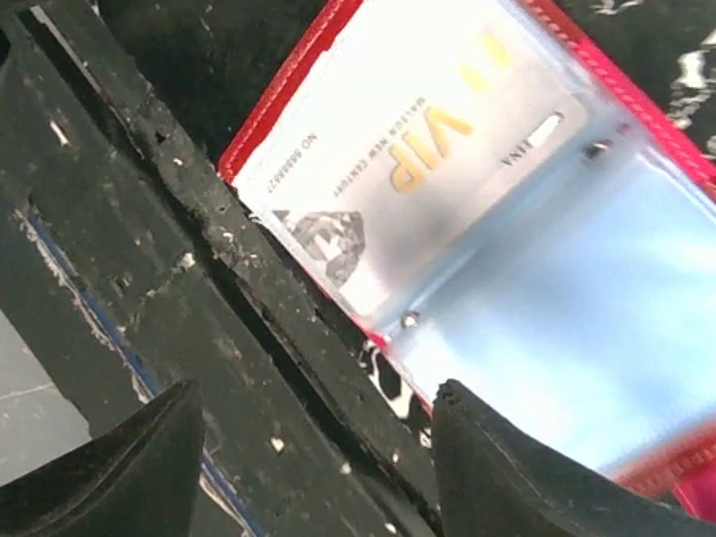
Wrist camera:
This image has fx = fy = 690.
- lens-to-grey-silver VIP card at (414, 156) distance: 19cm
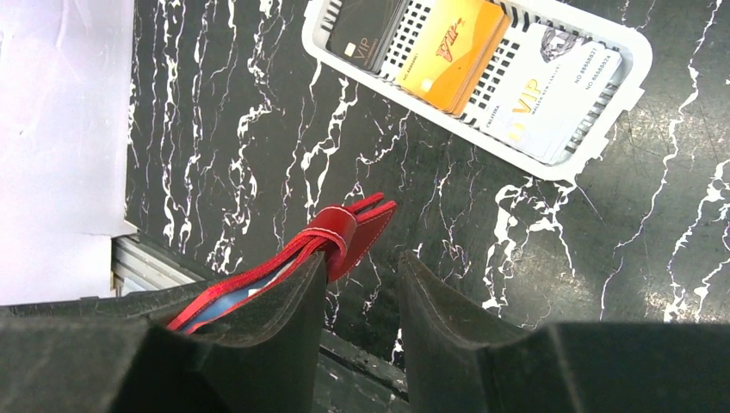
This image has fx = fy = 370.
- lens-to-black card at (366, 30) distance: 34cm
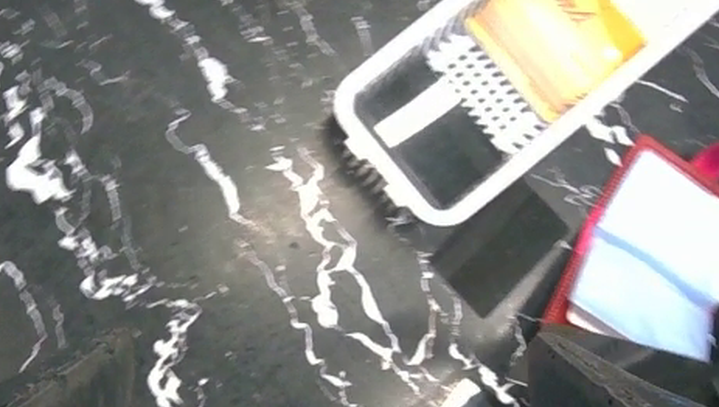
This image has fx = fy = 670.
- lens-to-pale blue card at (668, 260) distance: 44cm
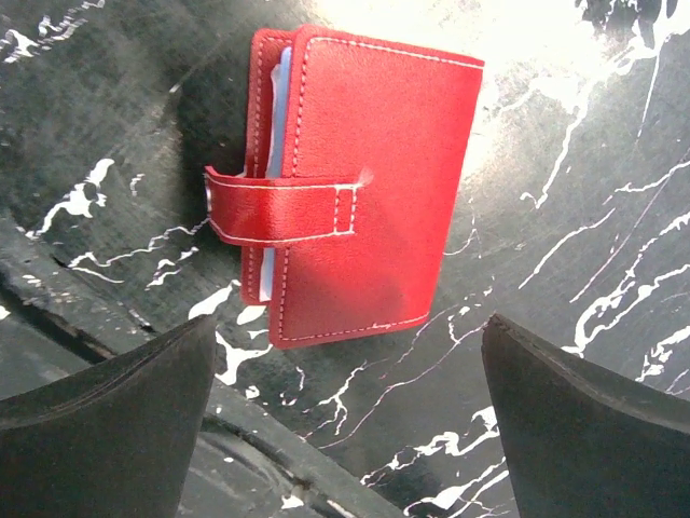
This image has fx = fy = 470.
- lens-to-red card holder at (370, 182) distance: 16cm
